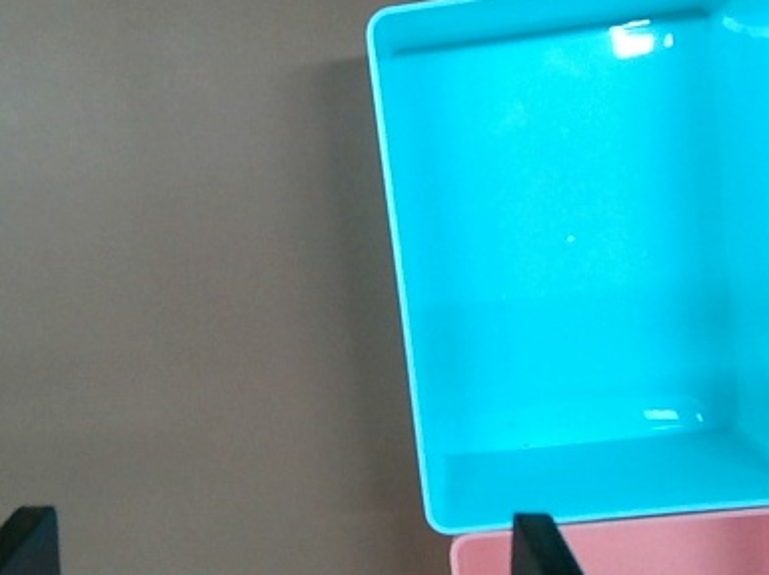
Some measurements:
Measured against the claw, the blue bin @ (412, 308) lies right.
In the gripper's forward direction, the gap from the tips to the blue bin measures thirty-three centimetres.
